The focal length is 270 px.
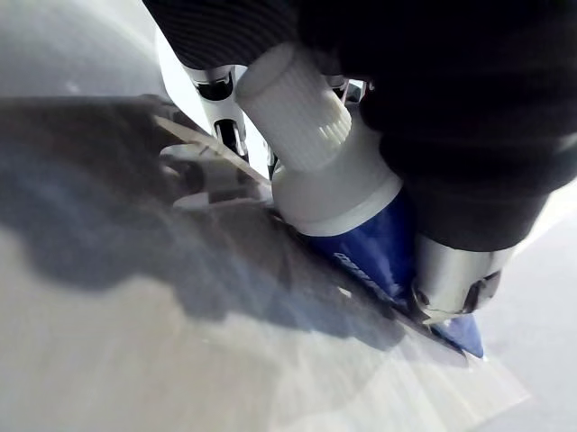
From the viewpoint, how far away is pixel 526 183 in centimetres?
6.1

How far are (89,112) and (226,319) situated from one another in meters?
0.087

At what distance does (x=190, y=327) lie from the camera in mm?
83

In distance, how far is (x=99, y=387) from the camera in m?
0.070

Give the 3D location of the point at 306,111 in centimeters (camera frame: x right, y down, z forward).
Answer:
(0.3, -3.1, 7.4)

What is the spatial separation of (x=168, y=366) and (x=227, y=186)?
0.218 ft

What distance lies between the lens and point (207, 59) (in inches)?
3.42

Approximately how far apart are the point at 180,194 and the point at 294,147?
1.94 inches

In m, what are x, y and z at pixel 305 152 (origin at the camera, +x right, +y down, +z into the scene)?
(0.003, -0.021, 0.080)

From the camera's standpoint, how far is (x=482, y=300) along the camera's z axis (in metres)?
0.097

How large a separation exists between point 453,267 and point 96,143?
0.404 ft

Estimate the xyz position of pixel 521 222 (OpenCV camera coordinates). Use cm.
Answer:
(6.1, 0.0, 7.5)

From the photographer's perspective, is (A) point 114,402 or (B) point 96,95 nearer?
(A) point 114,402

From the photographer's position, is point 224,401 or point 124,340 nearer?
point 124,340

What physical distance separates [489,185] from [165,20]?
9.7cm

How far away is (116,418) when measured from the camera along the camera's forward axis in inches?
2.76

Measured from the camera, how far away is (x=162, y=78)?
0.468 ft

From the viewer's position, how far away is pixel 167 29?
79 mm

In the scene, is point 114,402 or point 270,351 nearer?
point 114,402

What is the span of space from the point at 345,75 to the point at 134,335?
85 mm

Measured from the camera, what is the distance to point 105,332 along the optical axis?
0.067m
